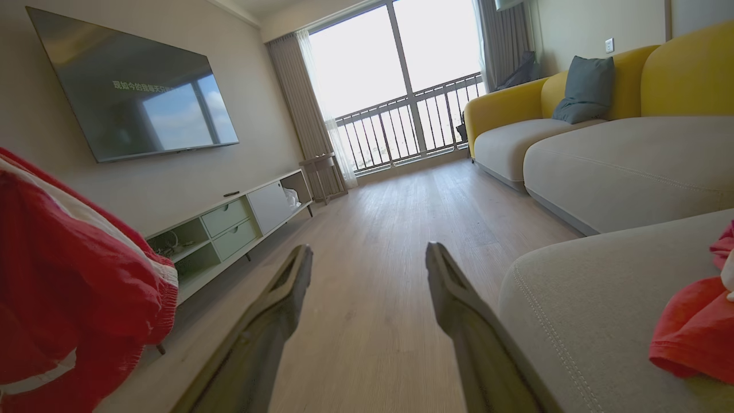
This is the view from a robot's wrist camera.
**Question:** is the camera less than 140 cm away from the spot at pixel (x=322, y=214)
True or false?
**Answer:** False

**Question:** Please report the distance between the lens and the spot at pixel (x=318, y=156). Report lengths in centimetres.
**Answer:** Somewhere near 342.9 cm.

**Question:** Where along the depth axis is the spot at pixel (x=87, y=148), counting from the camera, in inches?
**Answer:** That's 51.7 in.

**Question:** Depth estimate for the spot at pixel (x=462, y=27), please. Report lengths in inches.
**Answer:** I'd say 119.3 in.

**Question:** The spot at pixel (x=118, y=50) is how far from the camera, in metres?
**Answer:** Estimated at 1.488 m.

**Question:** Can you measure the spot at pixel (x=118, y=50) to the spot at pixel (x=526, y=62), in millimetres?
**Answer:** Straight line: 3235 mm.

